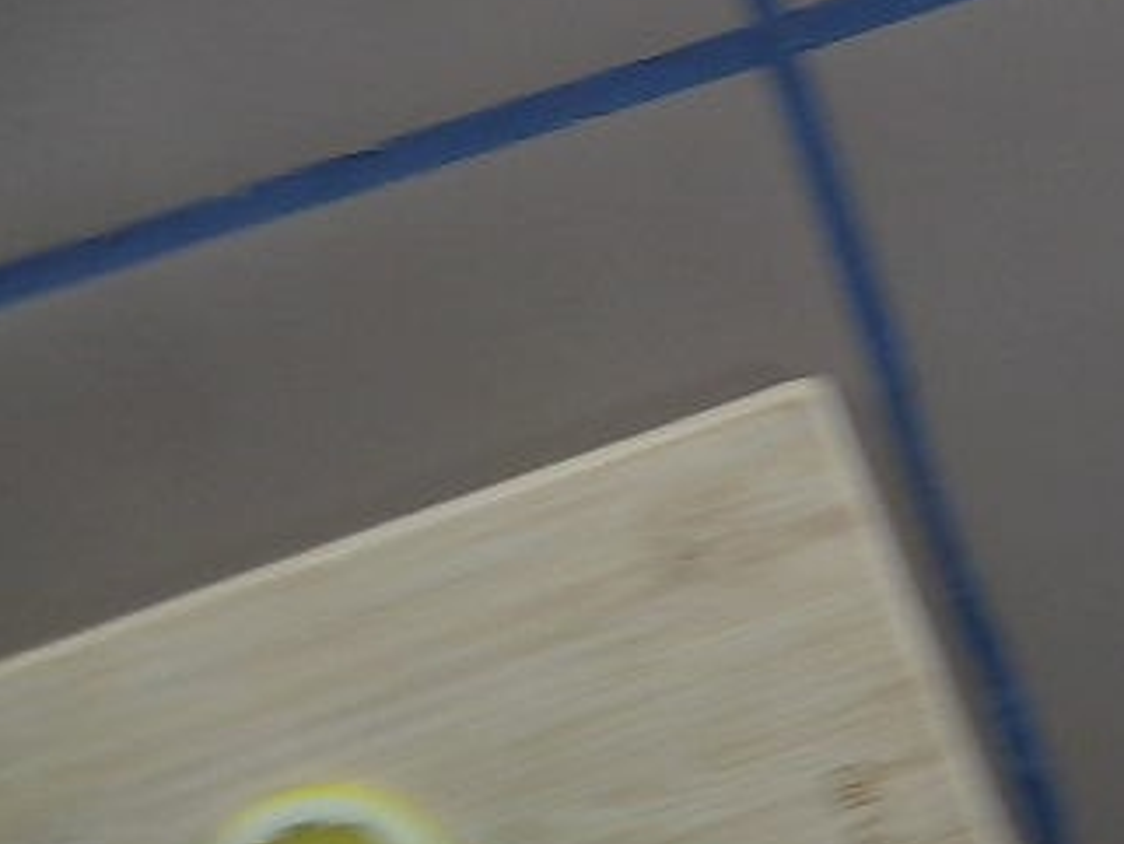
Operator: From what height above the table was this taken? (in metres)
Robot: 0.382 m
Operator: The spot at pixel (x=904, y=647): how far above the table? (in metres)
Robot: 0.018 m
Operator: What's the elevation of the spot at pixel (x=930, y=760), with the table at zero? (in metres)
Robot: 0.018 m
